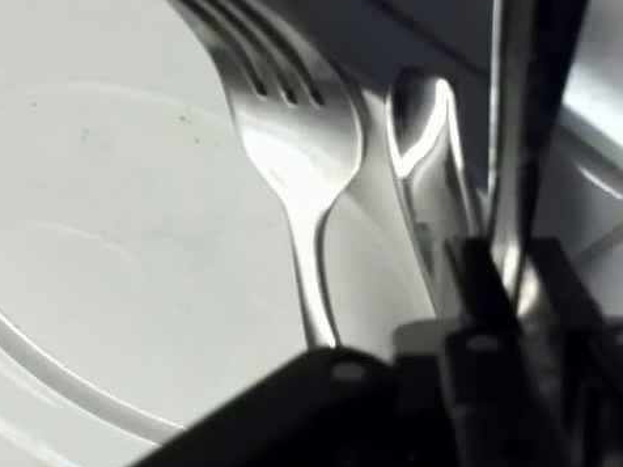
At what distance from the camera does the fork at [304, 147] appear in cm?
19.3 centimeters
At what distance from the camera does pixel [185, 319] appear in cm?
26.8 centimeters
At what distance from the camera does pixel [458, 313] appear in cm?
14.6 centimeters
At what distance from the camera does the white plate at [55, 230] appear in cm?
25.6 centimeters
At what distance from the camera does the silver spoon at [534, 72] appear in cm?
14.4 centimeters
At what distance from the camera does pixel [26, 122] appear in cm?
22.3 centimeters
how far away is the fork at [304, 147] from the silver spoon at [534, 72]
(in cm)
6.1 centimeters
